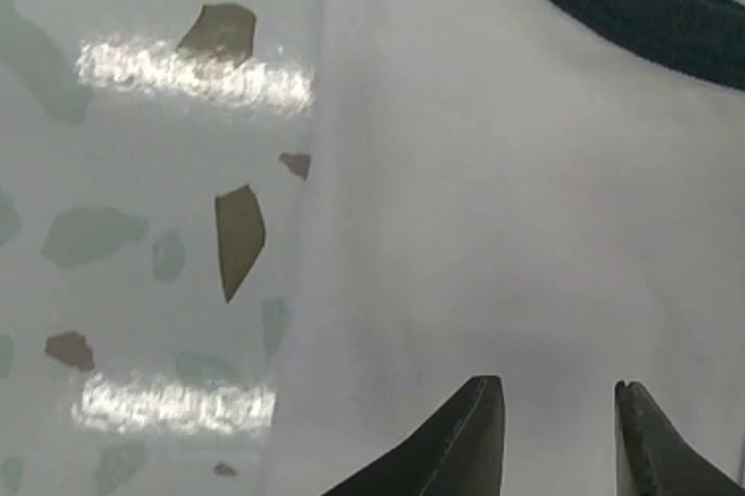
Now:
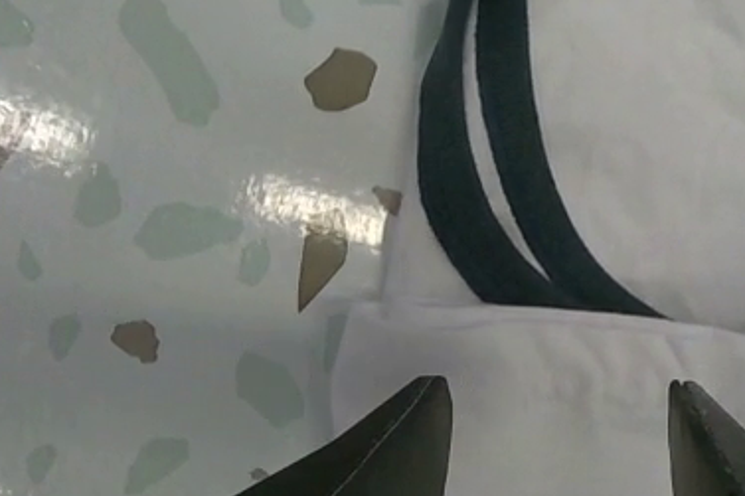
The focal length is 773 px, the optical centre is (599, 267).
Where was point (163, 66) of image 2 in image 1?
[24, 66]
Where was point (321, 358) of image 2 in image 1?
[261, 347]
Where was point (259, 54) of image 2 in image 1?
[122, 30]
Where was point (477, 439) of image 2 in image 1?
hidden
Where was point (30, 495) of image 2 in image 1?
out of view
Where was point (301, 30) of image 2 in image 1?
out of view
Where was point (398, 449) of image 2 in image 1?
on the gripper
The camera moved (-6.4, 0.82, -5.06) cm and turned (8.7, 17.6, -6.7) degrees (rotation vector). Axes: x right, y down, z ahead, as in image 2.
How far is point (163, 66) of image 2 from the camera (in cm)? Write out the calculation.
Same point in image 1: (24, 66)
Lens distortion: too large to triangulate
Depth: about 17.7 cm
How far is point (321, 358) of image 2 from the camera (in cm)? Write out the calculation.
Same point in image 1: (261, 347)
Lens distortion: small
Without the rotation = (261, 347) rotated by (-8.7, -17.6, 6.7) degrees = (-111, 434)
Disparity in x = -111 - 321 = -432 px
Pixels from centre = -111 - 599 = -710 px
Depth = (focal length * move right - pixels from centre * move ahead) / disparity = (773 * (-6.4) - (-710) * (-5.06)) / (-432) = (-4947.2 - 3592.6) / (-432) = -8539.8 / (-432) = 19.8 cm
